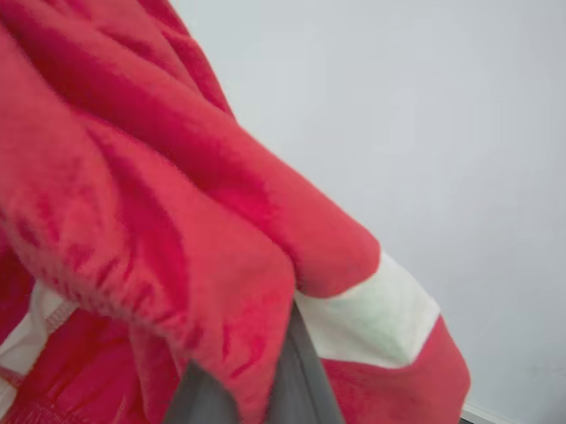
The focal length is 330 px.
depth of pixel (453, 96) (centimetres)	43.0
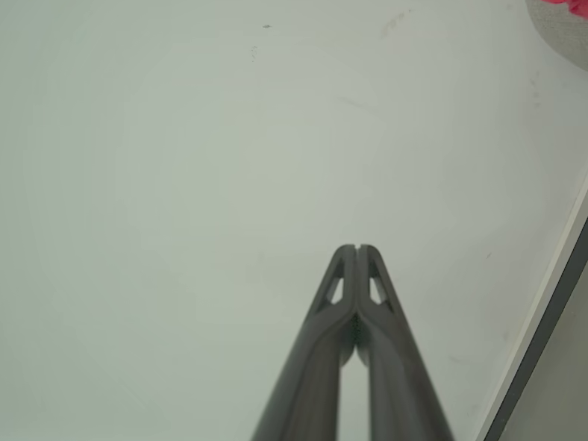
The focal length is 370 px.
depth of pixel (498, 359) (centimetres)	71.7
